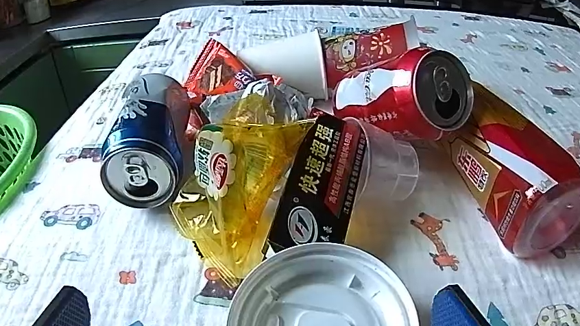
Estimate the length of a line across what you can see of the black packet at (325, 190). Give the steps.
Actual size: about 4.4 cm
Edges: (288, 177), (354, 200)
Size in the image = sqrt((354 - 288)^2 + (200 - 177)^2) = 70 px
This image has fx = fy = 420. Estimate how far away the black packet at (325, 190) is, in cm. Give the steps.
Distance from the camera = focal length * actual size / size in the image = 420 * 4.4 / 70 = 26.4 cm
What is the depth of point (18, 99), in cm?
75.5
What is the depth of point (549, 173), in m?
0.207
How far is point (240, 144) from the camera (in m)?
0.241
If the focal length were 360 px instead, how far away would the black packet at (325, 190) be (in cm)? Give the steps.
Distance from the camera = focal length * actual size / size in the image = 360 * 4.4 / 70 = 22.6 cm
